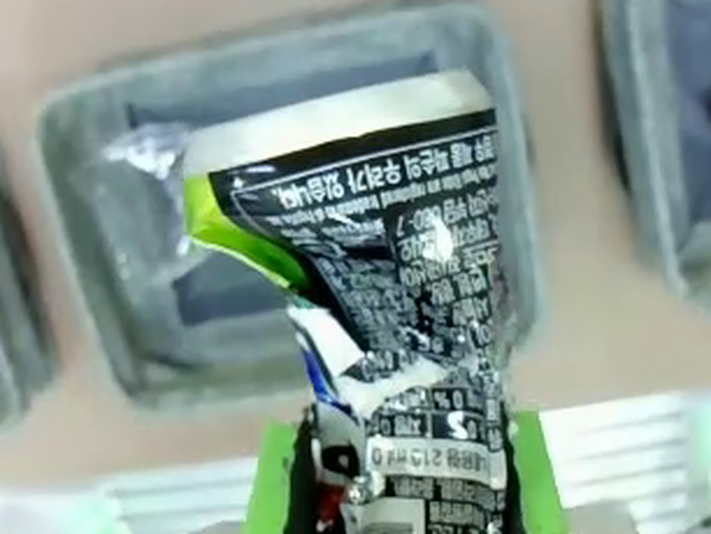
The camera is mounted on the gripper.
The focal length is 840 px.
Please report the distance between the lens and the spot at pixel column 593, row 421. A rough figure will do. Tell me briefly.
79 centimeters from the camera.
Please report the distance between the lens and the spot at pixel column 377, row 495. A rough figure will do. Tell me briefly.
12 centimeters from the camera.
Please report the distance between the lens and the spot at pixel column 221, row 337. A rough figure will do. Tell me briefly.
60 centimeters from the camera.
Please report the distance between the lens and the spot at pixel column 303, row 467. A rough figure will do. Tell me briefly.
13 centimeters from the camera.
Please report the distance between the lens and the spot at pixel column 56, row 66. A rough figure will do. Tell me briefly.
55 centimeters from the camera.
